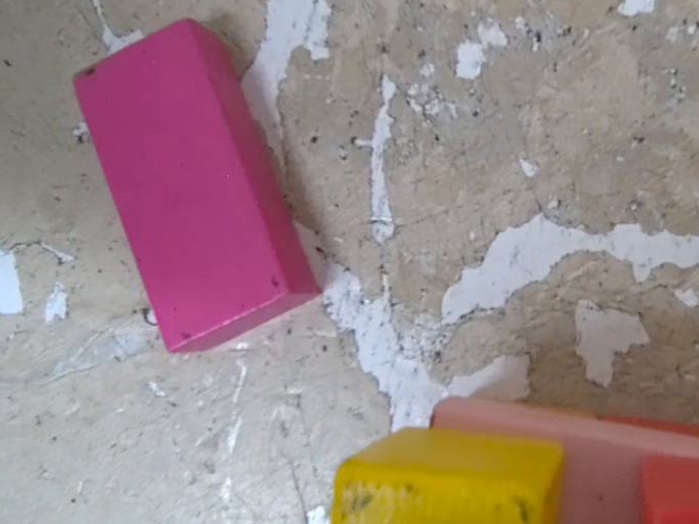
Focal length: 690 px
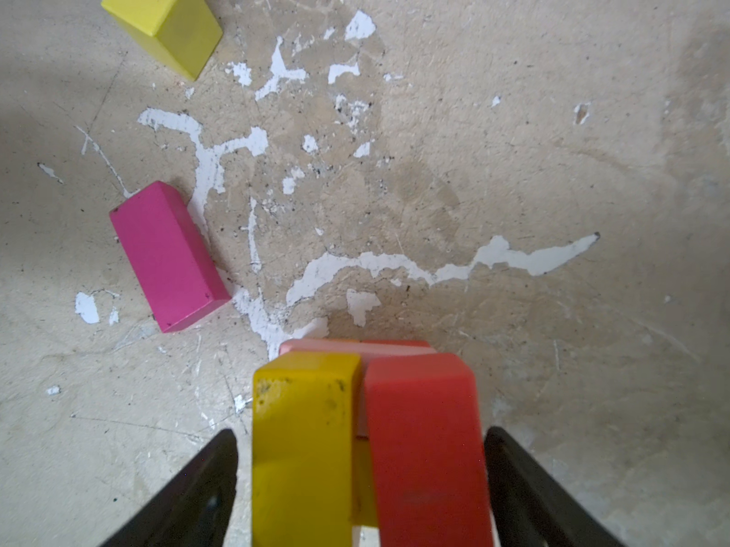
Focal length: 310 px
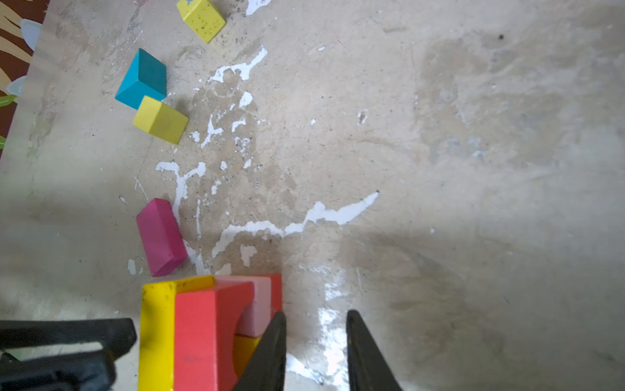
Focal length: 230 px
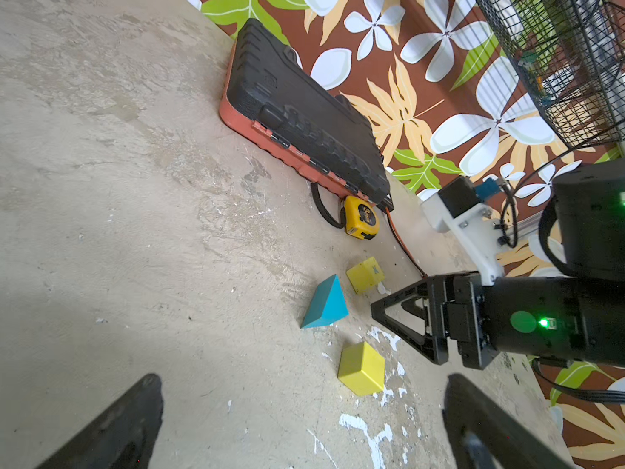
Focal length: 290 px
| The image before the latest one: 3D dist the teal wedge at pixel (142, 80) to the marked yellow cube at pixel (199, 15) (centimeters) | 8.5 |
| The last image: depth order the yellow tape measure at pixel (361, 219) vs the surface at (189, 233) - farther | yellow tape measure at pixel (361, 219) |
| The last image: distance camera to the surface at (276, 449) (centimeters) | 20.3 |
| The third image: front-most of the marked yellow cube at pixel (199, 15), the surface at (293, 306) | surface at (293, 306) |
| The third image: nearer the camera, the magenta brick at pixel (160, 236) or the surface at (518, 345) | surface at (518, 345) |
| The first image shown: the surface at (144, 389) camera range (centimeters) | 17.7 |
